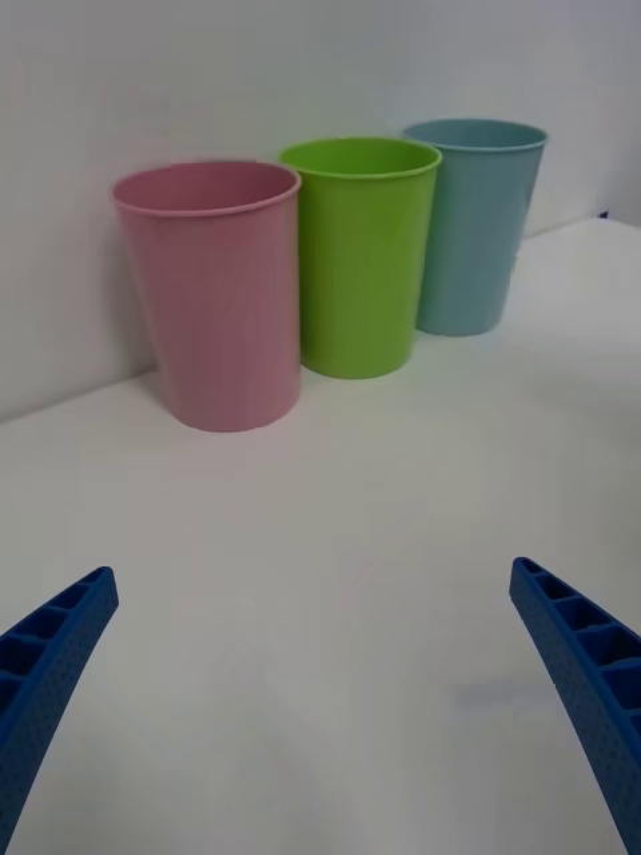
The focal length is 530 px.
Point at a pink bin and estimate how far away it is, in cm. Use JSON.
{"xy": [212, 293], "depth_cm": 44.0}
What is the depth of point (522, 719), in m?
0.320
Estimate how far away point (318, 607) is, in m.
0.382
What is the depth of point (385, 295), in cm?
55.0
